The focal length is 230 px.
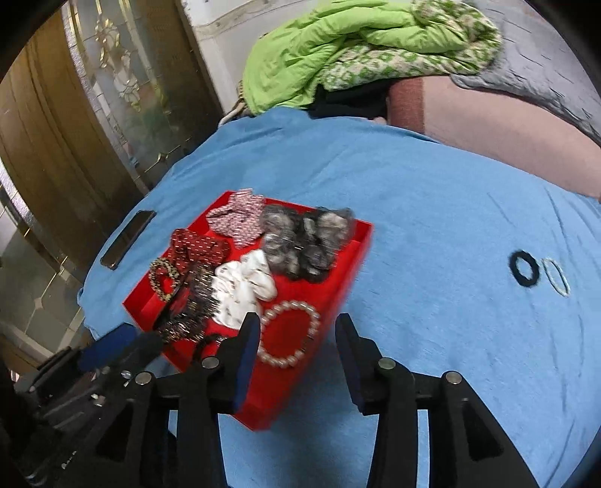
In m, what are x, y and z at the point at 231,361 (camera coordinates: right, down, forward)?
(-0.025, 0.039, 0.079)

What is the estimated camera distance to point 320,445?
14.4cm

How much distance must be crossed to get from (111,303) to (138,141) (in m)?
0.774

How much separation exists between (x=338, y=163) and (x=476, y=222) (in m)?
0.266

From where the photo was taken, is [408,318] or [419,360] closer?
[419,360]

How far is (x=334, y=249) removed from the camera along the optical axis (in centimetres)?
21.8

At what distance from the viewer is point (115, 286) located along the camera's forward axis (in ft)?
1.044

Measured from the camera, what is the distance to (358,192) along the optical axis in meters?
0.340

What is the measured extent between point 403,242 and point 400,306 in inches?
3.55

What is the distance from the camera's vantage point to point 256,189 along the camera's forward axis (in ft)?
1.289

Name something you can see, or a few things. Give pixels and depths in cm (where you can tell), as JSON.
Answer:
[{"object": "thin white hair tie", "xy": [557, 279]}, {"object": "red tray", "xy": [263, 409]}, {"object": "pearl bracelet", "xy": [289, 334]}, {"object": "black hair tie", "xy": [525, 268]}, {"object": "dark phone", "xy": [130, 238], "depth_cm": 38.5}]

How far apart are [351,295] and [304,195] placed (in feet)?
0.624

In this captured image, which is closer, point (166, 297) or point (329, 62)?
point (166, 297)

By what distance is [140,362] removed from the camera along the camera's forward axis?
10.3 cm

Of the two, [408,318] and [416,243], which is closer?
[408,318]

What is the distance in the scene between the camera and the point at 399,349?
7.31 inches

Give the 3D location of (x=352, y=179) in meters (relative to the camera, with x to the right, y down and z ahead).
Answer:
(0.094, -0.134, 0.365)

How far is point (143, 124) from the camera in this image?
683mm
